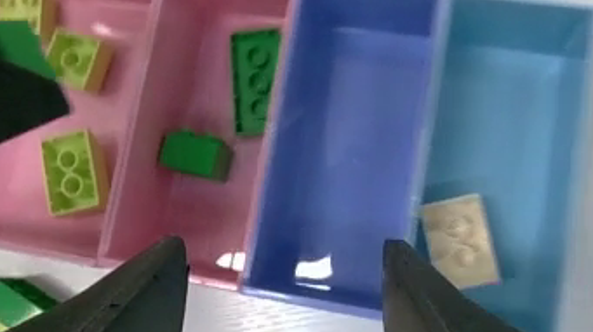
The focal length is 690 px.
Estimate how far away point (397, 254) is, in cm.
13.1
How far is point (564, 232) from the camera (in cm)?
31.8
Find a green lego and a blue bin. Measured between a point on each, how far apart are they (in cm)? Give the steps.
Green lego: pixel (254, 51), depth ≈ 41.1 cm
Blue bin: pixel (339, 192), depth ≈ 39.9 cm
Gap in the image plane ≈ 9.8 cm
Depth gap = 41.1 - 39.9 = 1.2 cm
Distance = sqrt(gap in the image plane^2 + depth gap^2) = sqrt(9.8^2 + 1.2^2) = 9.9 cm
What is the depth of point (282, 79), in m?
0.343
